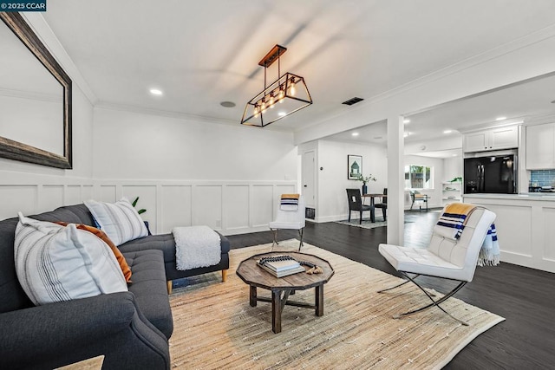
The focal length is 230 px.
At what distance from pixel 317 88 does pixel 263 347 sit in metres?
3.20

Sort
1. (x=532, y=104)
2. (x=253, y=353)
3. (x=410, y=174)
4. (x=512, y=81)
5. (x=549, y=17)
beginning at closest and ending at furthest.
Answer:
1. (x=253, y=353)
2. (x=549, y=17)
3. (x=512, y=81)
4. (x=532, y=104)
5. (x=410, y=174)

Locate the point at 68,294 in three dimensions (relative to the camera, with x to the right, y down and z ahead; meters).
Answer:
(-0.81, 0.42, 0.91)

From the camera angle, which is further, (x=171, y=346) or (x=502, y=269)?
(x=502, y=269)

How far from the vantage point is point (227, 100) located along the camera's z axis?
3.92 m

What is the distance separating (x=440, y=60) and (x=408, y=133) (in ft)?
13.2

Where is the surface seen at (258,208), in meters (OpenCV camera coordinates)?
(-0.43, 0.55, 5.46)

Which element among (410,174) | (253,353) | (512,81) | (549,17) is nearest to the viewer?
(253,353)

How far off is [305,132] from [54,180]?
459 centimetres

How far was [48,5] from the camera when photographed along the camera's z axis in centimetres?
182

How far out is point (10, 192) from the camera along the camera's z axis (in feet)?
5.33

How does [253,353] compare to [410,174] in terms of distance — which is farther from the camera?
[410,174]

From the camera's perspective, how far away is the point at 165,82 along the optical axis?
128 inches

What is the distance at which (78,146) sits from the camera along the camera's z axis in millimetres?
3076

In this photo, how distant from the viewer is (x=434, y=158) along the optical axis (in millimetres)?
10070

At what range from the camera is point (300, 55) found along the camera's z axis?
2506mm

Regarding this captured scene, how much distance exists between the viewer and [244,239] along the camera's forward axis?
461 centimetres

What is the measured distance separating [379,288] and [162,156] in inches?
164

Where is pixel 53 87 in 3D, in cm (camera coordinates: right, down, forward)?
(-212, -92, 222)

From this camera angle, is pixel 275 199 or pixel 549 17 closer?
pixel 549 17

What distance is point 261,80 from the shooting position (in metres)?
3.13

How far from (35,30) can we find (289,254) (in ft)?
9.34

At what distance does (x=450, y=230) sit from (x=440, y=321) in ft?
2.54
